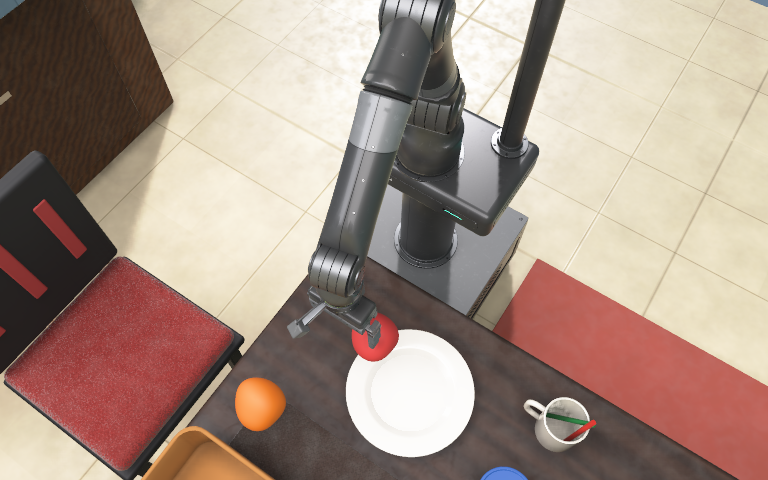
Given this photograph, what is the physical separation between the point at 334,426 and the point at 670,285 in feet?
4.885

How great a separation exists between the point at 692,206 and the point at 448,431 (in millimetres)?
1622

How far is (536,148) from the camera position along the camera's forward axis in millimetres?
1565

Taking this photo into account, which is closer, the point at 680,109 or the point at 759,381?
the point at 759,381

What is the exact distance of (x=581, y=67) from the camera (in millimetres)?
2768

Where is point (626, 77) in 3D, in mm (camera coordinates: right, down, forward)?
(1011, -678, 2743)

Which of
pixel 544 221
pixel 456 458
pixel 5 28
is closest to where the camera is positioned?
pixel 456 458

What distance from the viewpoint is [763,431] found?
2043 mm

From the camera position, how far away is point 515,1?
9.685 ft

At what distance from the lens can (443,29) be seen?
951mm

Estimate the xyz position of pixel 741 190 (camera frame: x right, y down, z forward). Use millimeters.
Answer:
(1348, -187, 2481)

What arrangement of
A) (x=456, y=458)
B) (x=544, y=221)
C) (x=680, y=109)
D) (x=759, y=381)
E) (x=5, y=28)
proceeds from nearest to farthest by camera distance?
(x=456, y=458) → (x=5, y=28) → (x=759, y=381) → (x=544, y=221) → (x=680, y=109)

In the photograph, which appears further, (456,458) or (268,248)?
(268,248)

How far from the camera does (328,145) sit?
101.20 inches

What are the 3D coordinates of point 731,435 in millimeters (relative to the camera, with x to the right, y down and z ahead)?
(1076, 605, 2037)

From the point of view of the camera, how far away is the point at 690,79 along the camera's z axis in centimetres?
274.0

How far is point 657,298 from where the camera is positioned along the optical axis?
227.0cm

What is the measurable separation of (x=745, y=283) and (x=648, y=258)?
0.335 metres

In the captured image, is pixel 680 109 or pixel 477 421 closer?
pixel 477 421

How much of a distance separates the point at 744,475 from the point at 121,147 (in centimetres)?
241.3

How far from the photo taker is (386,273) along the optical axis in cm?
147.0

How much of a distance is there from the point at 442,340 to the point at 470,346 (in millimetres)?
63

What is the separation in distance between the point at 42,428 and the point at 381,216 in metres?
1.247
